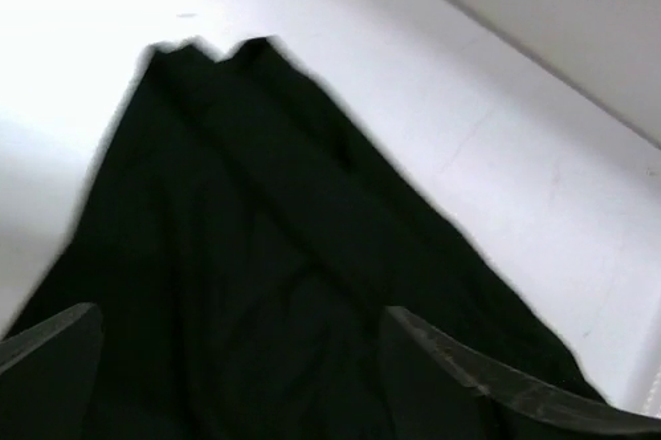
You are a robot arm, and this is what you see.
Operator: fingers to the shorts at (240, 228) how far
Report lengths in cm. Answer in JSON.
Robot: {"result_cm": 15.7}
